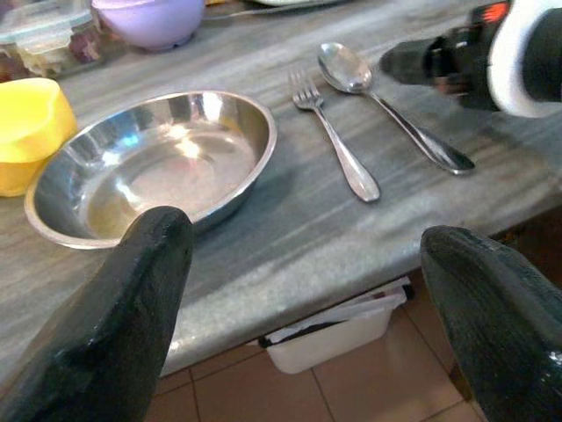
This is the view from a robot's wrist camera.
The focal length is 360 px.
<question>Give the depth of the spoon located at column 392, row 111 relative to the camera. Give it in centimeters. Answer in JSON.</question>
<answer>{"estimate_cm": 27.8}</answer>
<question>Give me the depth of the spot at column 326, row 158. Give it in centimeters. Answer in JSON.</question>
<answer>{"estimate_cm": 25.3}</answer>
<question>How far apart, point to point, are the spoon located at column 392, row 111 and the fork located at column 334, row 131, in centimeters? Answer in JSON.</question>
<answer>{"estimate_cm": 5.1}</answer>
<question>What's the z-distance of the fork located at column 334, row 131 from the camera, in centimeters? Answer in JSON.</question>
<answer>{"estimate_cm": 26.8}</answer>
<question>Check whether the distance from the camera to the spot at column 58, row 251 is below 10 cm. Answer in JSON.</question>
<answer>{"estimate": false}</answer>
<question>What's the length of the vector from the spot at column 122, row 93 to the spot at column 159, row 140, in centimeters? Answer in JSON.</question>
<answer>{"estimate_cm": 15.8}</answer>
